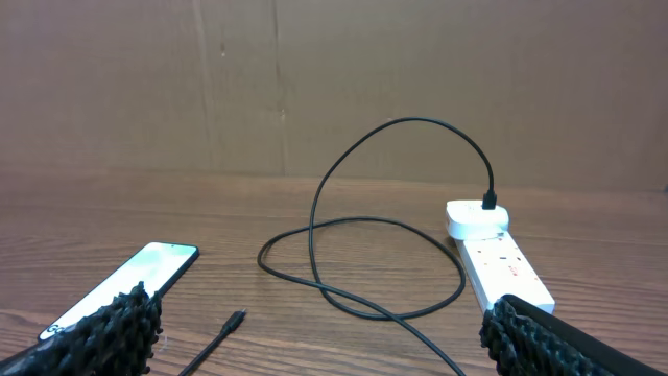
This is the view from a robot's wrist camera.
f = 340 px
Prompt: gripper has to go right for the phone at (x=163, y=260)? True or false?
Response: False.

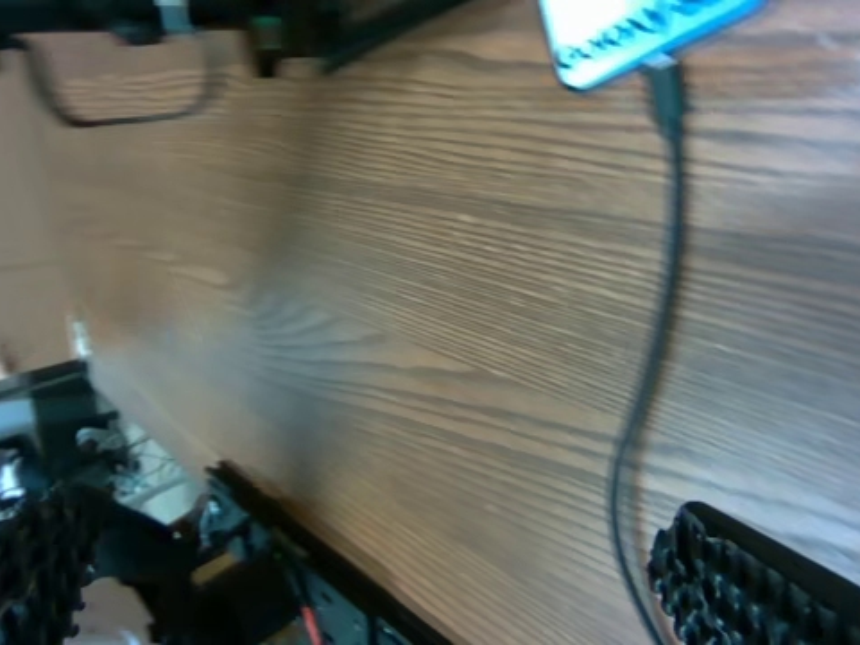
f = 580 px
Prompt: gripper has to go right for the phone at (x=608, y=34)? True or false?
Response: True.

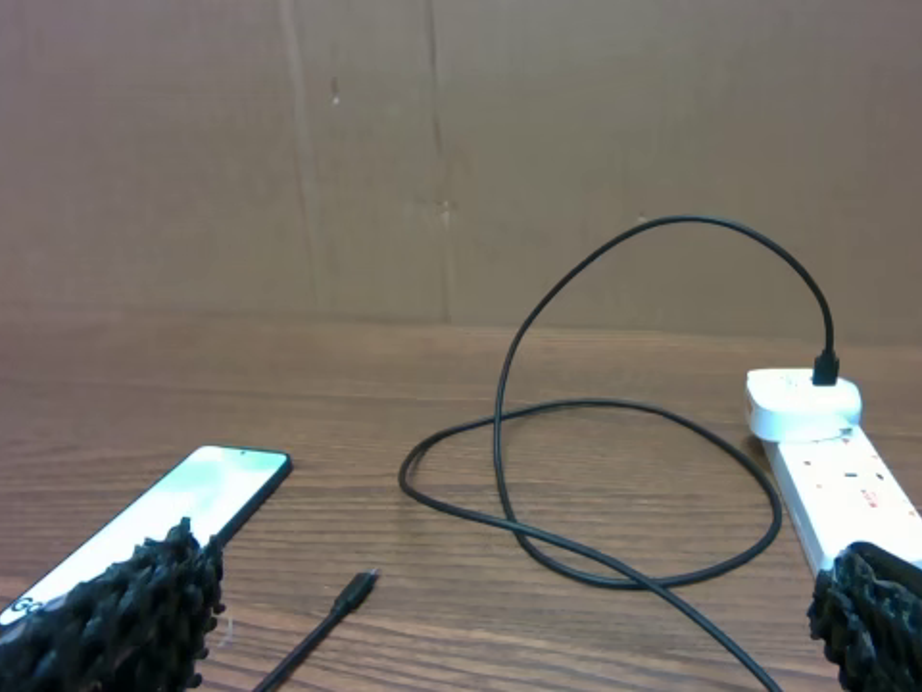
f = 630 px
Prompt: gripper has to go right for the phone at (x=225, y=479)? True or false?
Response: False.

